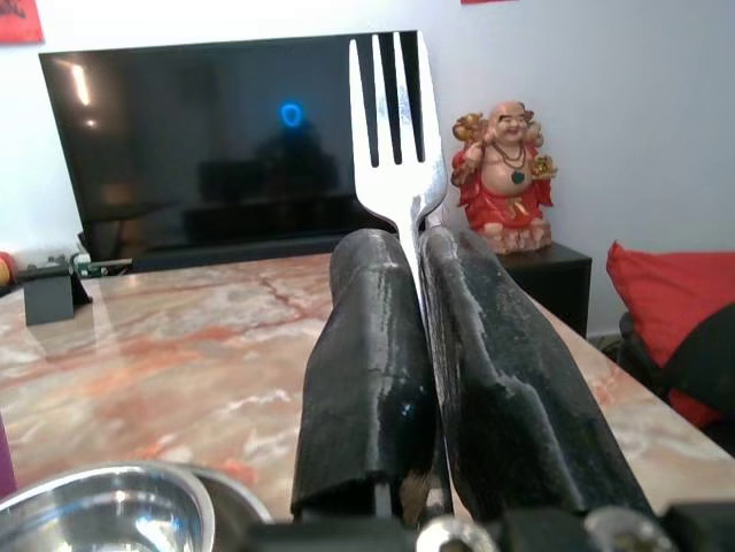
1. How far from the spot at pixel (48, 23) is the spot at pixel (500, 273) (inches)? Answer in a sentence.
In the real scene, the spot at pixel (500, 273) and the spot at pixel (48, 23) are separated by 70.1 inches, point to point.
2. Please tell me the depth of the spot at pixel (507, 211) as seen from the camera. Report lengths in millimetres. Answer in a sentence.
In this image, the depth of the spot at pixel (507, 211) is roughly 1449 millimetres.
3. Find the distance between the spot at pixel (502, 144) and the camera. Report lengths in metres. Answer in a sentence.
Measured from the camera, the spot at pixel (502, 144) is 1.421 metres away.
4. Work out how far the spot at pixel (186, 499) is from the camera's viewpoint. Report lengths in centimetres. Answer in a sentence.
In this image, the depth of the spot at pixel (186, 499) is roughly 24.4 centimetres.
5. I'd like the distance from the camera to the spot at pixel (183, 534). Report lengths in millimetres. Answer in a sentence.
The range from the camera to the spot at pixel (183, 534) is 234 millimetres.
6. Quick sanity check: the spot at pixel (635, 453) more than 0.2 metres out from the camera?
yes
